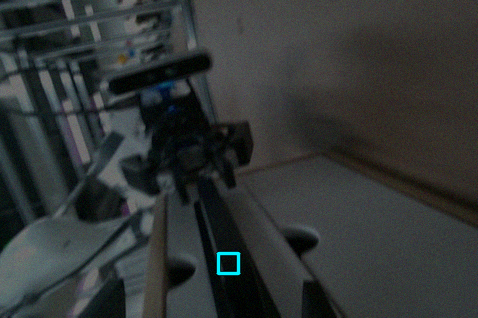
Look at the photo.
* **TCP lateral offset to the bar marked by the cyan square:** right 0.6 cm
